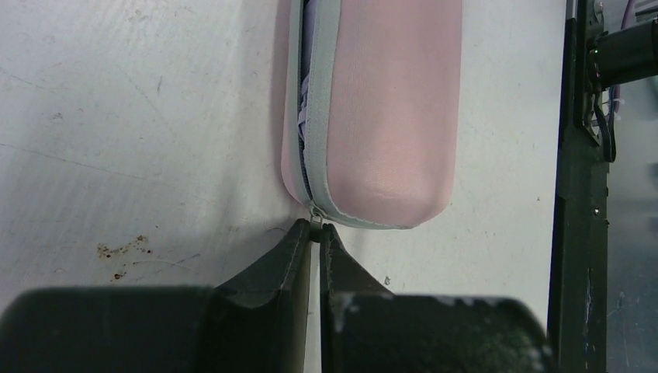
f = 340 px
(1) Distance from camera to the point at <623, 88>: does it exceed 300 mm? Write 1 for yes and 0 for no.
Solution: 1
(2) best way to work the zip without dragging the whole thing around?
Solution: Hold the body steady and pull the zip tab gently along the line of the track.
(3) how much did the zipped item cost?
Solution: Can't tell from a photo.
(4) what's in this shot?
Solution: Dark gripper fingers are at the zip end of a partly open pink case with grey trim, on a scuffed white surface.
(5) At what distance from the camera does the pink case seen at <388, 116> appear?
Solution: Around 121 mm.
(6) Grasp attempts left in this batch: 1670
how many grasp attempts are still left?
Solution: 1670 attempts
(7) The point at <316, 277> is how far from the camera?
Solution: Around 85 mm.
